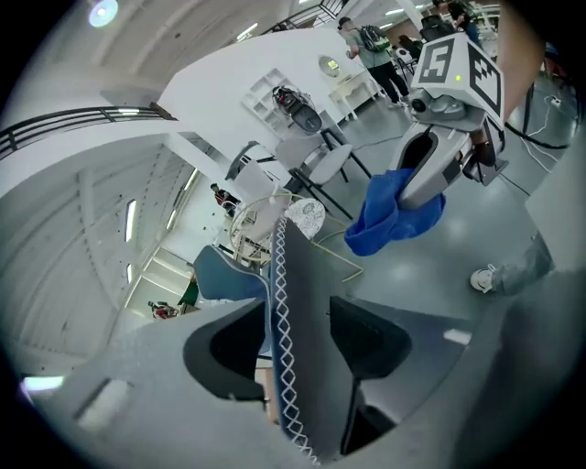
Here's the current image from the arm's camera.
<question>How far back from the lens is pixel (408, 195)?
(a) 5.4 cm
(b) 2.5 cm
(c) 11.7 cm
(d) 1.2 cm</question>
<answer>c</answer>
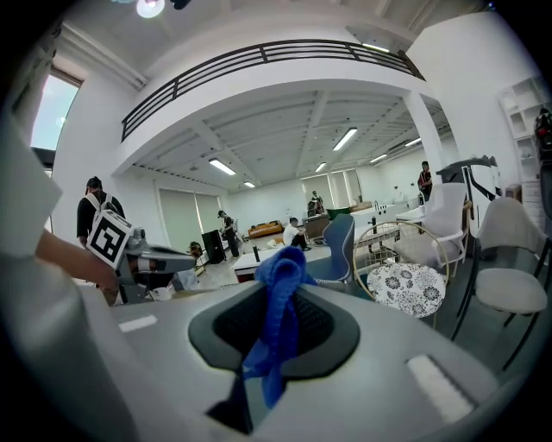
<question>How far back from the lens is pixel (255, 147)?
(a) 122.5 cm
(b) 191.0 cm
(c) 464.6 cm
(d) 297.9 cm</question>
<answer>d</answer>
